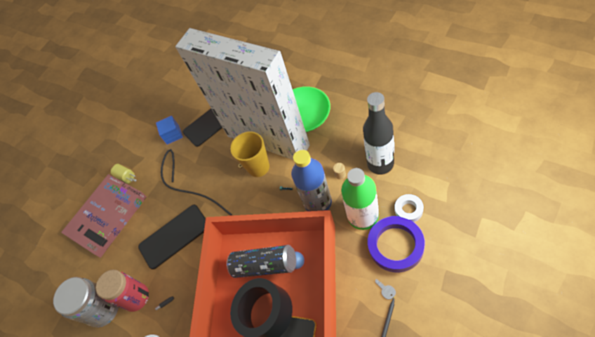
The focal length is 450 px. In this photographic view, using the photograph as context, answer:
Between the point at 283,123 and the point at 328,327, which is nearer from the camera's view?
the point at 328,327

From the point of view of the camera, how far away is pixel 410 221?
911mm

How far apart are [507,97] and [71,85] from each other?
1.191 meters

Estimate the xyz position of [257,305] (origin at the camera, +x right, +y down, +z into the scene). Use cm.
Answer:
(-7.9, 27.4, 90.8)

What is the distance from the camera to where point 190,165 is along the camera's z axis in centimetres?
111.6

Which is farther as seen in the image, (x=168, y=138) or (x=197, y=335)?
(x=168, y=138)

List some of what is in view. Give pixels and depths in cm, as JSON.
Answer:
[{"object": "bottle", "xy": [311, 182], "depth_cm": 86.6}]

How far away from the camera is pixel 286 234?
3.192ft

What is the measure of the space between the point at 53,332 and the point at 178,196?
1.260 ft

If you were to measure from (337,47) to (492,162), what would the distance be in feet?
1.649

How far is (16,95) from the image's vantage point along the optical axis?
1.371 metres

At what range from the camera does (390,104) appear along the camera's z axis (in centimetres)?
108.9

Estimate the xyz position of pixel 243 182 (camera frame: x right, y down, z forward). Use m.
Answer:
(-0.125, 0.032, 1.062)

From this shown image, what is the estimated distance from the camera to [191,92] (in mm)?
1238

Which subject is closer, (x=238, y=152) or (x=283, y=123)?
(x=283, y=123)

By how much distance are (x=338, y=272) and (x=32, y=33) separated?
1.311 metres

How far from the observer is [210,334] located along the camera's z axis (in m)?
0.896

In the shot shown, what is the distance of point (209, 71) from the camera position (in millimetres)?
889
